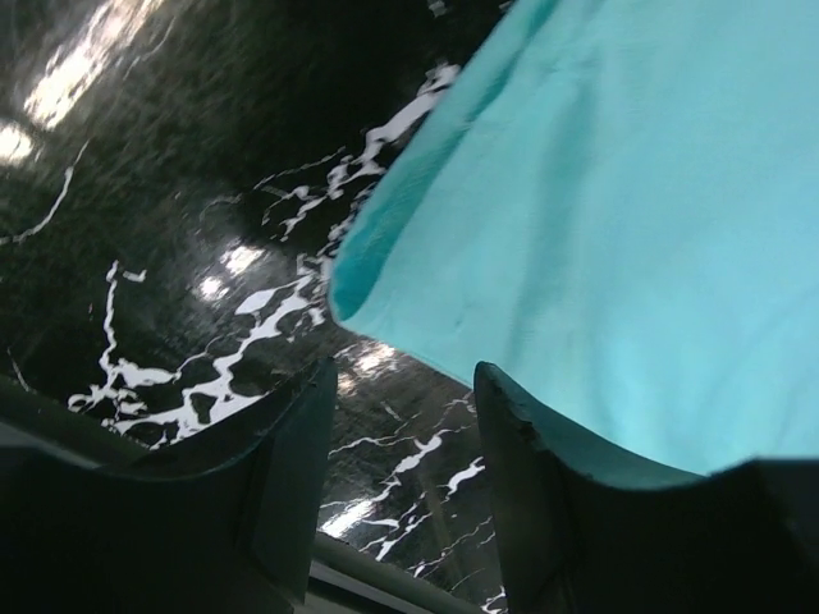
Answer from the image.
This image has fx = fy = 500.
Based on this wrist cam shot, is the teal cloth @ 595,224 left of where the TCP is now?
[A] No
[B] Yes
A
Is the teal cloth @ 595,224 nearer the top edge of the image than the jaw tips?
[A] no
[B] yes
B
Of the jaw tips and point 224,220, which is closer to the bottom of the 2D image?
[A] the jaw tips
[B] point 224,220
A
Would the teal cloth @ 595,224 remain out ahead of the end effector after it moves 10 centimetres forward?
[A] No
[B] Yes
A
